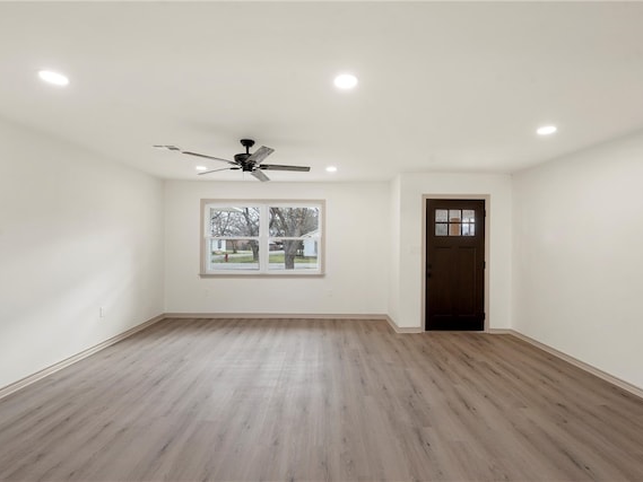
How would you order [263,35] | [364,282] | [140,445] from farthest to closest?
[364,282] > [140,445] > [263,35]

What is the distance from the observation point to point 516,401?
2.77m

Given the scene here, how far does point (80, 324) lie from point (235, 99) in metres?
3.33

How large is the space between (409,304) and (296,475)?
348cm

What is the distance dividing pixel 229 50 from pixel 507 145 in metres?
3.10

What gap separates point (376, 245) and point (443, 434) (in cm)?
372

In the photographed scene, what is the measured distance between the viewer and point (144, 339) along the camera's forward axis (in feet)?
15.1

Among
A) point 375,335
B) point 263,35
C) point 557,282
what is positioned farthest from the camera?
point 375,335

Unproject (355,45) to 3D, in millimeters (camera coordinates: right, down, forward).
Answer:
(189, -1084, 1752)

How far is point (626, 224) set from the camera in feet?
10.1

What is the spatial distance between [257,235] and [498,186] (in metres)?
4.20

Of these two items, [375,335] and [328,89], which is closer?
[328,89]

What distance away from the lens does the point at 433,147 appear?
12.0 feet

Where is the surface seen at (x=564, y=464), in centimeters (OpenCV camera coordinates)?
(153, 140, 198)

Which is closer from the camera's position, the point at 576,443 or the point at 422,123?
the point at 576,443

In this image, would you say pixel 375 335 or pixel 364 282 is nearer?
pixel 375 335

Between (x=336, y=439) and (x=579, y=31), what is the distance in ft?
9.23

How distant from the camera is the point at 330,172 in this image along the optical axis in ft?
16.2

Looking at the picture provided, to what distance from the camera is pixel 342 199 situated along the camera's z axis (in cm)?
577

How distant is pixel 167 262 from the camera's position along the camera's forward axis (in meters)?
5.83

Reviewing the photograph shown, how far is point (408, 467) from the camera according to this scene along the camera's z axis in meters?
1.94

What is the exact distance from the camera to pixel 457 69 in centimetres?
198

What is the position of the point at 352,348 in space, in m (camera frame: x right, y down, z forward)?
(0.41, 1.42, 4.18)
